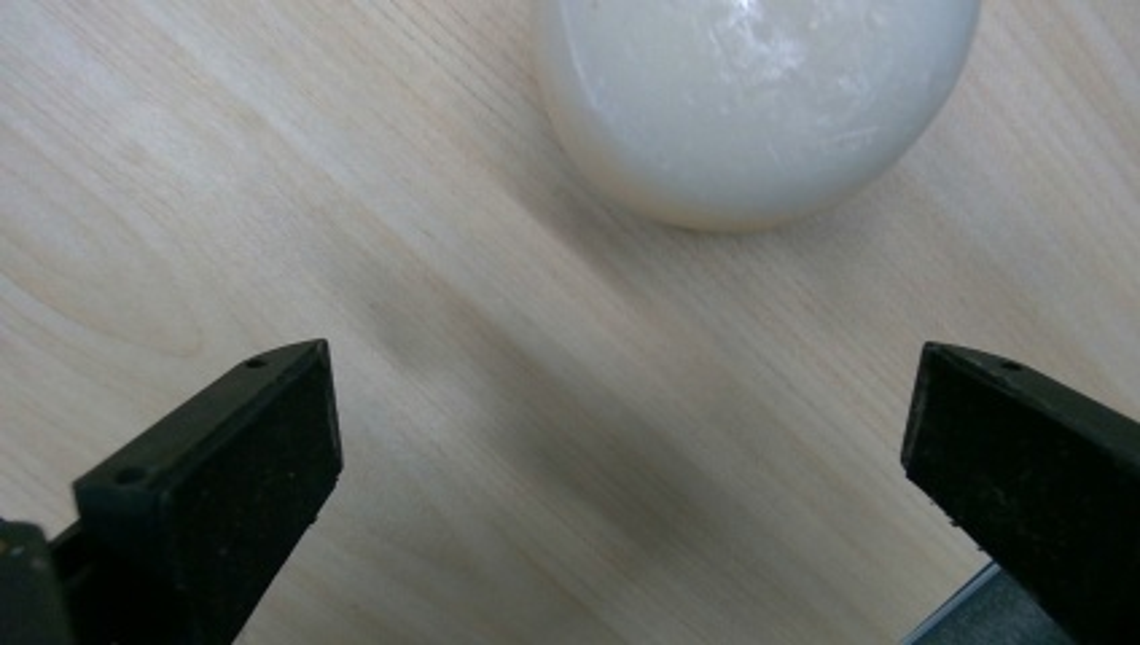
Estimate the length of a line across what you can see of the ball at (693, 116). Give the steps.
Physical size: about 5.7 cm
Edge pixels: (549, 116), (934, 116)
Size in the image = 934 - 549 = 385 px
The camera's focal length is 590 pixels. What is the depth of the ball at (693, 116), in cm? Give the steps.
Depth = focal length * physical size / size in the image = 590 * 5.7 / 385 = 8.7 cm
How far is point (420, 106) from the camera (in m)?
0.12
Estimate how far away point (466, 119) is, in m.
0.12
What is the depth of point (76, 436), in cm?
12.9
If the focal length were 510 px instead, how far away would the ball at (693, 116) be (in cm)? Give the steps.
Depth = focal length * physical size / size in the image = 510 * 5.7 / 385 = 7.6 cm
